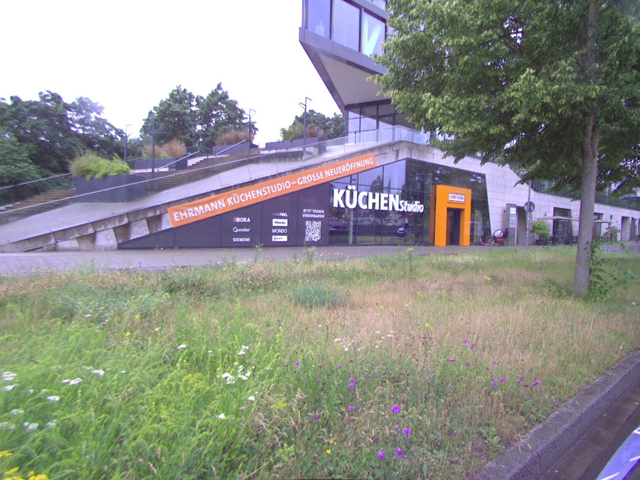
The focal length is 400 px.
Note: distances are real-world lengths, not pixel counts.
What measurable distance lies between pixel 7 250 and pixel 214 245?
23.1 ft

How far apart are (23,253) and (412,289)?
12857 millimetres

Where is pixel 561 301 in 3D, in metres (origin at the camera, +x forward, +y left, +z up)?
(6.40, -3.94, -0.96)

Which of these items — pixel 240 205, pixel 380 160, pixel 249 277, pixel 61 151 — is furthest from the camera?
pixel 61 151

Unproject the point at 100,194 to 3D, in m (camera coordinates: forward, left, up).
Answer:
(15.19, 8.30, 1.67)

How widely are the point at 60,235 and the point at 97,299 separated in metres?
11.1

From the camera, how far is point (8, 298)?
16.9ft

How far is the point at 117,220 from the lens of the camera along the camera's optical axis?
15.1 meters

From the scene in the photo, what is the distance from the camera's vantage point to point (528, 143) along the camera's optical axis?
9.01 m

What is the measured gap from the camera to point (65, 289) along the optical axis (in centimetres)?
507

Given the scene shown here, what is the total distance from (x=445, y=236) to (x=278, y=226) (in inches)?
508

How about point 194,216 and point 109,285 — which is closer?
point 109,285

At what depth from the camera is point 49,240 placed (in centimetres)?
1395

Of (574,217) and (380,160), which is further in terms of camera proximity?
(574,217)

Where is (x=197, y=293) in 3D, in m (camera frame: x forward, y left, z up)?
(6.02, 1.84, -0.77)

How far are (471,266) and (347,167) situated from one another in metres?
12.0

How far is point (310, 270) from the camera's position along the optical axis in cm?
938

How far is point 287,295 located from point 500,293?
3946mm

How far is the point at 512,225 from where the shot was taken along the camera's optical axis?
32410 millimetres

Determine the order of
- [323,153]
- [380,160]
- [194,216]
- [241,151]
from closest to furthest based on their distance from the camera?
1. [194,216]
2. [323,153]
3. [380,160]
4. [241,151]

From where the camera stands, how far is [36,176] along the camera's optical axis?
32.9 meters

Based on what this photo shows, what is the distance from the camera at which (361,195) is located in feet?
72.7

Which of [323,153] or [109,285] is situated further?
[323,153]
